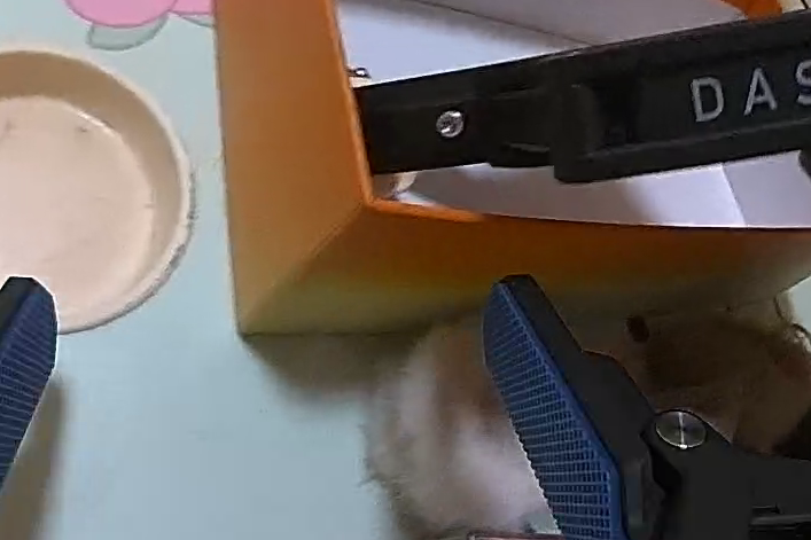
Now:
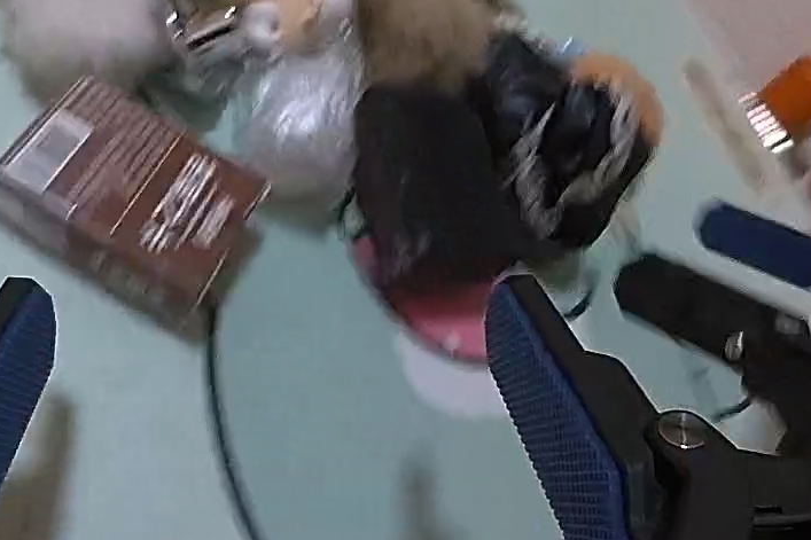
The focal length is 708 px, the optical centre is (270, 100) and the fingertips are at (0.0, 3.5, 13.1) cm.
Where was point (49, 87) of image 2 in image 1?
[433, 527]
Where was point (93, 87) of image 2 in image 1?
out of view
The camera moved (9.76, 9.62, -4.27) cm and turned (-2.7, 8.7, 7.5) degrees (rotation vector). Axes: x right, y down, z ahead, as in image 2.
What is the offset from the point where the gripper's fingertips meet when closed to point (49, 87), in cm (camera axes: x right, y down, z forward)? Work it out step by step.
In image 1: (433, 527)
Lens distortion: too large to triangulate
Estimated depth ≈ 18.4 cm
Right of the camera ≈ -5.9 cm
Down from the camera ≈ -0.4 cm
From the fingertips = (right, down, depth) - fingertips = (-5.9, -0.4, 18.4) - (0.0, 3.5, 13.1) = (-5.9, -3.9, 5.3) cm
Between the fingers? no
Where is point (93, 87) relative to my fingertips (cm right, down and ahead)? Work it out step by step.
In image 1: out of view, so can't triangulate
Estimated depth ≈ 17.2 cm
Right of the camera = (x - centre x) · depth / focal length = (93 - 270) · 17.2 / 708 = -4.3 cm
Down from the camera = (y - centre y) · depth / focal length = (87 - 100) · 17.2 / 708 = -0.3 cm
From the fingertips = (right, down, depth) - fingertips = (-4.3, -0.3, 17.2) - (0.0, 3.5, 13.1) = (-4.3, -3.8, 4.1) cm
Between the fingers? no
